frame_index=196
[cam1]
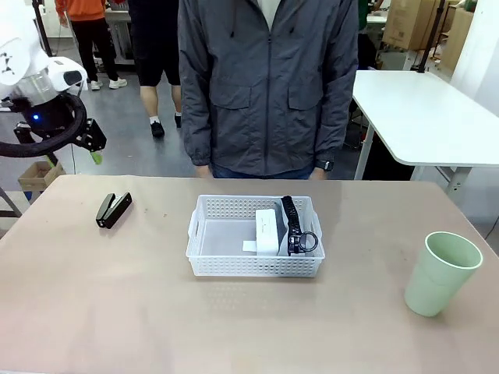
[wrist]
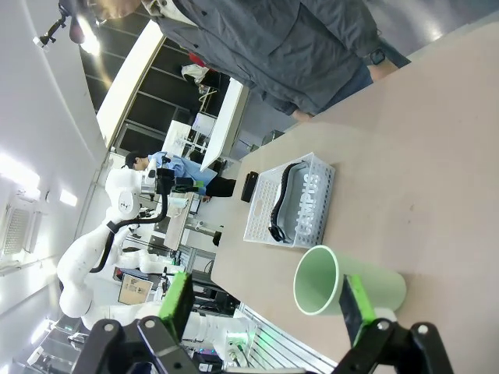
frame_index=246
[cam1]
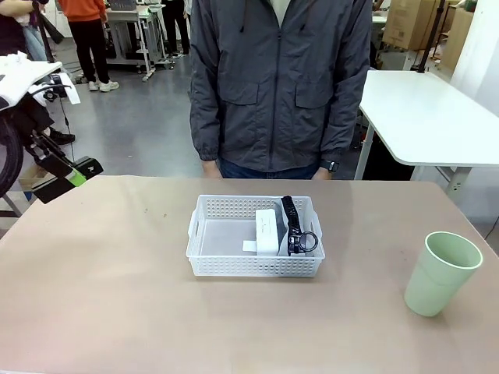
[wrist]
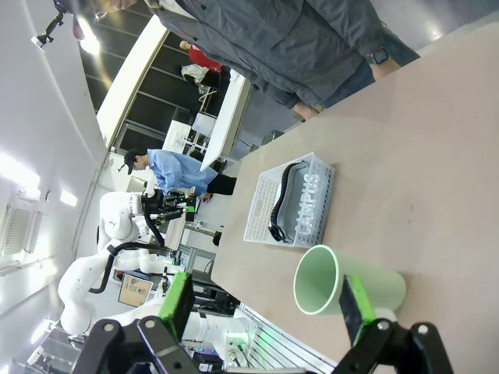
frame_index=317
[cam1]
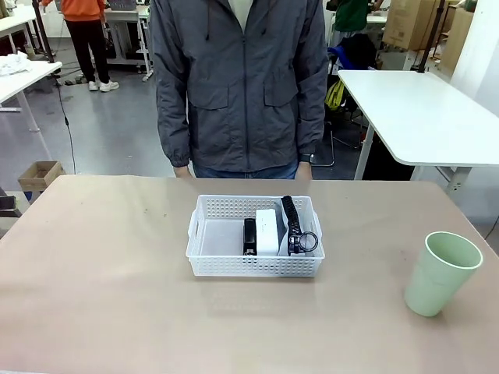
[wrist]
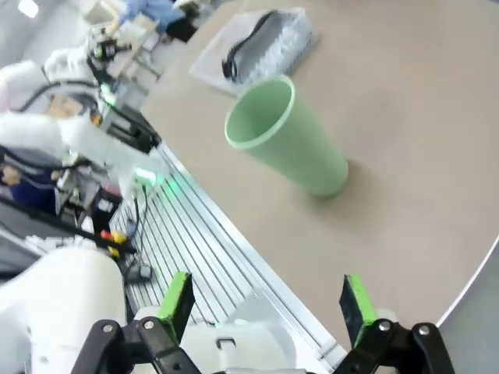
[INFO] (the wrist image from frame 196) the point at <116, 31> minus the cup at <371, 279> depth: 170 inches
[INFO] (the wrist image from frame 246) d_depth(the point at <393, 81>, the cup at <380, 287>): 7 inches
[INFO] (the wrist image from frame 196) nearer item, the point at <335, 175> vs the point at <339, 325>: the point at <339, 325>
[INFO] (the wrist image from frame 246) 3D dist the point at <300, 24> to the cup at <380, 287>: 23 inches
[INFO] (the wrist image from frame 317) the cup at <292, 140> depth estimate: 11 inches
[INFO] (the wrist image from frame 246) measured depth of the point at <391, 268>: 17 inches
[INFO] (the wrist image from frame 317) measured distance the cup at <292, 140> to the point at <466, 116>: 9 inches
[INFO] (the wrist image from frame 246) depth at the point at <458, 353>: 10 inches
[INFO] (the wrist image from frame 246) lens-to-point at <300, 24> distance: 23 inches
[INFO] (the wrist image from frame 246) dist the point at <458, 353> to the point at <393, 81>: 21 inches
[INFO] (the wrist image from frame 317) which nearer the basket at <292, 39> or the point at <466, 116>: the point at <466, 116>
